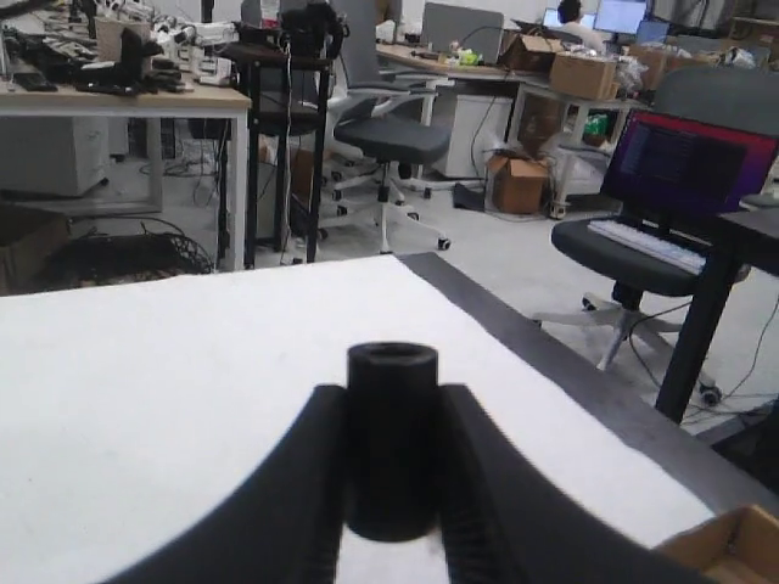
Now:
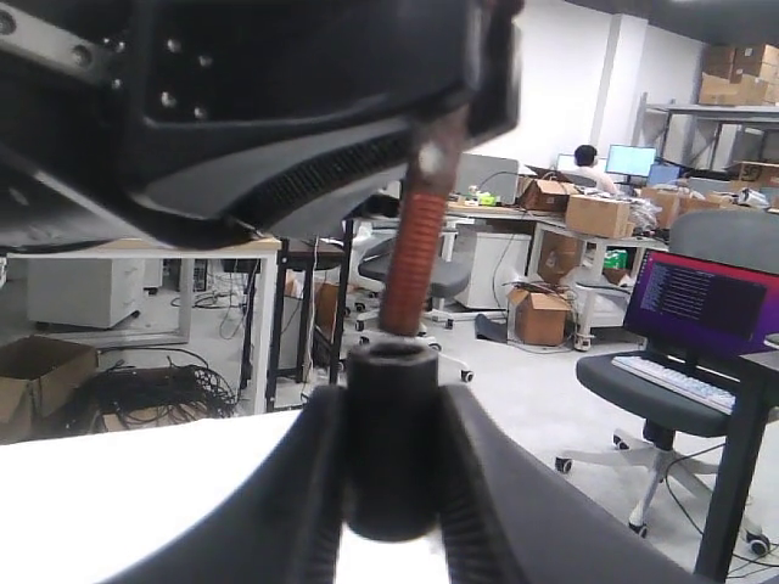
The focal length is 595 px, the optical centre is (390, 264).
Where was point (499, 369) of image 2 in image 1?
[476, 235]
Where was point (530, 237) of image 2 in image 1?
[511, 101]
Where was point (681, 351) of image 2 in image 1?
[655, 215]
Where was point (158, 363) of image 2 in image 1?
[133, 230]
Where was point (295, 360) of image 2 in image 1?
[272, 229]
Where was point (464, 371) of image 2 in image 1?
[441, 240]
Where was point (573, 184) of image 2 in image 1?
[560, 40]
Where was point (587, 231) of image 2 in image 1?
[571, 92]
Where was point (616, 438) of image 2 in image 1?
[585, 300]
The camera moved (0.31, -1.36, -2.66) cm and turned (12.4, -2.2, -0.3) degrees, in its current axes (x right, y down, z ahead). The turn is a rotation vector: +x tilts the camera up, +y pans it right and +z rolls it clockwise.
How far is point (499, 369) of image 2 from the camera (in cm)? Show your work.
In image 1: (476, 235)
Lens distortion: small
Corrected for the turn = (476, 235) rotated by (-12.4, 2.2, 0.3) degrees = (501, 366)
Parallax in y = 366 − 369 = -3 px, too small to triangulate
Depth by eye ≈ 297.5 cm
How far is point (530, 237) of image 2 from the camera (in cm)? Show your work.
In image 1: (511, 101)
Lens distortion: small
Corrected for the turn = (511, 101) rotated by (-12.4, 2.2, 0.3) degrees = (531, 234)
Parallax in y = 234 − 237 = -3 px, too small to triangulate
Depth by eye ≈ 376.2 cm
